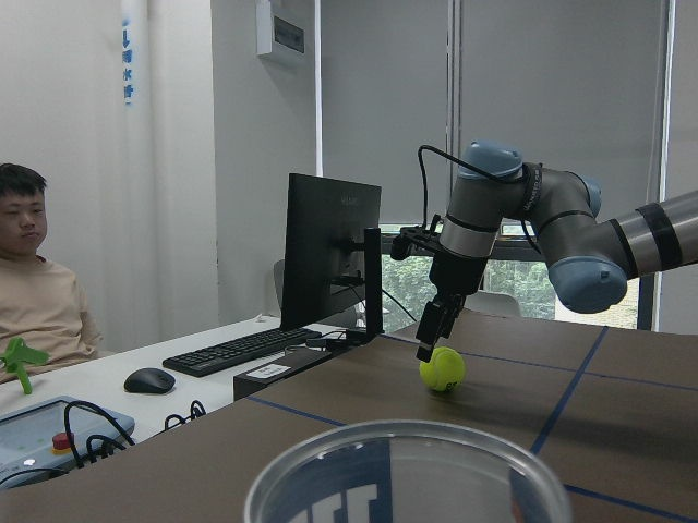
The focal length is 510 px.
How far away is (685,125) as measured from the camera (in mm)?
1975

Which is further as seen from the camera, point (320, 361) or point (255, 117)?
point (255, 117)

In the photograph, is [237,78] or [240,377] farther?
[237,78]

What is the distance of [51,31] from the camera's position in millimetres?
2102

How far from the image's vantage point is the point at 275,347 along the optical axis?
4.407ft

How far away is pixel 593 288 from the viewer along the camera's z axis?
0.569 metres

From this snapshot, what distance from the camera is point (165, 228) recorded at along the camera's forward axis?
237.7 centimetres

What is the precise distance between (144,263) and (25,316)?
2.776ft

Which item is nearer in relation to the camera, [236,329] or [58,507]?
[58,507]

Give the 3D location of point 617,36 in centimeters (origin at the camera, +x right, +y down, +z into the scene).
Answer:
(115.1, -97.4, 215.9)

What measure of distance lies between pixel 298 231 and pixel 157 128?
164.9 cm

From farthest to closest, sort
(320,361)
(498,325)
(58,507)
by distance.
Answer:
1. (498,325)
2. (320,361)
3. (58,507)

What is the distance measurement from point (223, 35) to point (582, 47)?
158.7 centimetres

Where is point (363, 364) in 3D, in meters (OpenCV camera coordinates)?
(0.026, 0.181, 0.906)

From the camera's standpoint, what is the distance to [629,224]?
575 mm

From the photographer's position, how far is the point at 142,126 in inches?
89.64

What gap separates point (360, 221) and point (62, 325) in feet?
3.365

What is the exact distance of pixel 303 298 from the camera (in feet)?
3.445

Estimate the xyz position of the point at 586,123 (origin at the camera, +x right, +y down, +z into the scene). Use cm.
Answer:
(105.4, -62.3, 224.8)

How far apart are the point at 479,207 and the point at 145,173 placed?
2.019 meters

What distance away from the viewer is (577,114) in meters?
2.261

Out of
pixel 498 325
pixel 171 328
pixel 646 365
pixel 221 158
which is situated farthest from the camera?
pixel 171 328

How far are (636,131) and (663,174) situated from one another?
22.9 centimetres
